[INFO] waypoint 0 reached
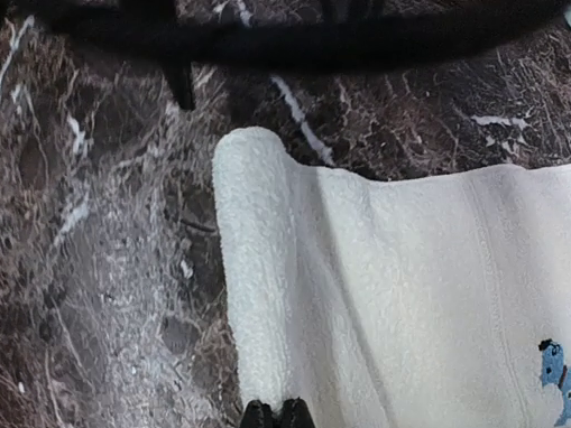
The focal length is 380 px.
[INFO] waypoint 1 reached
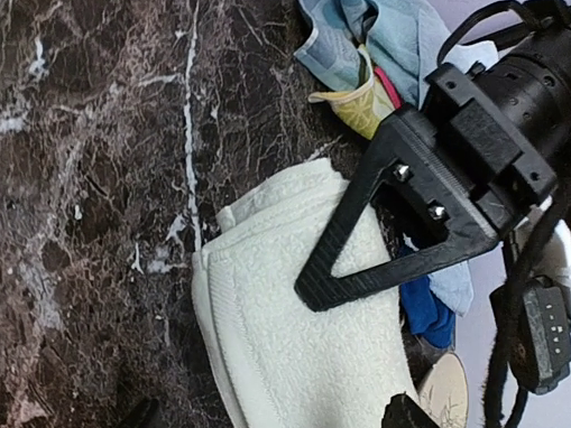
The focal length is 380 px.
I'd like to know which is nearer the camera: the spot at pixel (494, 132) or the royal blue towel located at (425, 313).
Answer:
spot at pixel (494, 132)
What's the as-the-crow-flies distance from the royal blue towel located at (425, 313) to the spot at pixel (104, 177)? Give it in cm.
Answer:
36.2
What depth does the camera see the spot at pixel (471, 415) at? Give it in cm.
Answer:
51.5
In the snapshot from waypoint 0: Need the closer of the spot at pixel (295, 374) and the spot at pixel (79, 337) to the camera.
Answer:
spot at pixel (295, 374)
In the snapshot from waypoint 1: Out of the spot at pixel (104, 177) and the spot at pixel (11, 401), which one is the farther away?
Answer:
spot at pixel (104, 177)
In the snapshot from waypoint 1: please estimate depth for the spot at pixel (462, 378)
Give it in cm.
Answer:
49.2
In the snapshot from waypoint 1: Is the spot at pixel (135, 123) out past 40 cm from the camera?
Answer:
nope
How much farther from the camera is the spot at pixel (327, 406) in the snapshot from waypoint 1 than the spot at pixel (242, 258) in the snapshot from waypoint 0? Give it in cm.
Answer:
3.4
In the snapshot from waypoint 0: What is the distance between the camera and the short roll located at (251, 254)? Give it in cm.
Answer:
10.3
